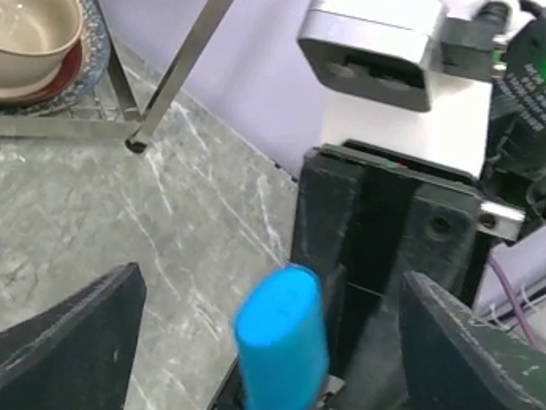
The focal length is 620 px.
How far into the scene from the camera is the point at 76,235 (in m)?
0.584

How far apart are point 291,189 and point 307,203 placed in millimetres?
603

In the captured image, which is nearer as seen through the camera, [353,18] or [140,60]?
[353,18]

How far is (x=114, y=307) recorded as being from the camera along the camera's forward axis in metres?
0.126

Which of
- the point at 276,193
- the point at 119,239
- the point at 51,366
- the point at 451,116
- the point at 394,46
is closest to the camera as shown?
the point at 51,366

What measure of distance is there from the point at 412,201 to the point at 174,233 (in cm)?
48.1

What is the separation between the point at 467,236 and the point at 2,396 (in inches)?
5.73

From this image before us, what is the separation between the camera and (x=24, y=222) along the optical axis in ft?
1.841

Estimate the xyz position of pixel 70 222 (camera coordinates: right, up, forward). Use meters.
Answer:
(-0.190, -0.016, 0.589)

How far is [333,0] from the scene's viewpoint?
18.4 centimetres

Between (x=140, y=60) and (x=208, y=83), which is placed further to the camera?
(x=208, y=83)

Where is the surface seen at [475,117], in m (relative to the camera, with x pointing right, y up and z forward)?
(0.067, 0.029, 0.202)

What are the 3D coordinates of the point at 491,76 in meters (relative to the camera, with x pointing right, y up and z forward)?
(0.068, 0.040, 0.189)

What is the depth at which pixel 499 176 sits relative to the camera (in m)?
0.285

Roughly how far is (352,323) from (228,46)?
2.094 feet

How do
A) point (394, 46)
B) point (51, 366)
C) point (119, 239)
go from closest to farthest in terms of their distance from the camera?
point (51, 366)
point (394, 46)
point (119, 239)

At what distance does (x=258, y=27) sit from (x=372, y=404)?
65.9 cm

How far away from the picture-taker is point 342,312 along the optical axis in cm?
23.5

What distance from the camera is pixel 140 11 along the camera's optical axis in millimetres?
831

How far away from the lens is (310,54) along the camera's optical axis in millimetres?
194

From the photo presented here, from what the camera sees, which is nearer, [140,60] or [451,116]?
[451,116]

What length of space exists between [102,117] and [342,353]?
49.0cm

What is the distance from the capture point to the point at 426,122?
209 millimetres
